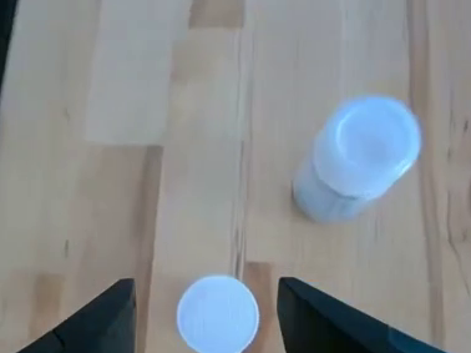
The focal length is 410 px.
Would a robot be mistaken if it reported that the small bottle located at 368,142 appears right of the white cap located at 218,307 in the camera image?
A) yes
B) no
B)
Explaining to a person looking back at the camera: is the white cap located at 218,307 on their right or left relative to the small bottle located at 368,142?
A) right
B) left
A)
